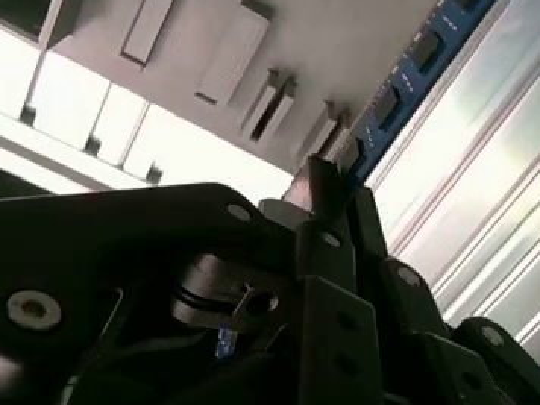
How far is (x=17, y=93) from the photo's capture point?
0.352 m

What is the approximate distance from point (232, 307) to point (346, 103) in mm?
245

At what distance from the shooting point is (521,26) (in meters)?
0.317

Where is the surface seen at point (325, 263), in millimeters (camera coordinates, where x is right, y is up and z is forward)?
(10, -11, 111)

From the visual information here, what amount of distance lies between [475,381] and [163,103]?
0.914 ft

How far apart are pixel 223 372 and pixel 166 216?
3.1cm

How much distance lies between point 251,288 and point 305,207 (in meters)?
0.040

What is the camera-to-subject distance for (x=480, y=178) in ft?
1.181

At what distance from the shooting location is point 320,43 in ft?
1.059

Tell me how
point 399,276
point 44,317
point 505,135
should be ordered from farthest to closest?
point 505,135
point 399,276
point 44,317

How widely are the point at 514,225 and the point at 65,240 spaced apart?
13.48 inches

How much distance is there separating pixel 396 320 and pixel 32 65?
0.977 feet

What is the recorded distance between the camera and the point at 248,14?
0.306 metres

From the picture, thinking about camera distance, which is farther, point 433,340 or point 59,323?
point 433,340

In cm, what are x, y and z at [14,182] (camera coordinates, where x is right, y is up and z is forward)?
(-53.7, 4.0, 128.3)

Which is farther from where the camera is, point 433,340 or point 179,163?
point 179,163

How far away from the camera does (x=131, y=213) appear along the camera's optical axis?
0.098m

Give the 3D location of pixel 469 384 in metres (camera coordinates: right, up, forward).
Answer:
(0.031, -0.029, 0.092)

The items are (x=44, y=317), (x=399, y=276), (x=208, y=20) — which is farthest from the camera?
(x=208, y=20)

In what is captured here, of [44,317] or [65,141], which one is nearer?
[44,317]

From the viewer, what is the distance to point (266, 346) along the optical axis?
0.326ft

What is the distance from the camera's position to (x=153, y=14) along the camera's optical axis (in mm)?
310

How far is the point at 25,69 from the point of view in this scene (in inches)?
13.59
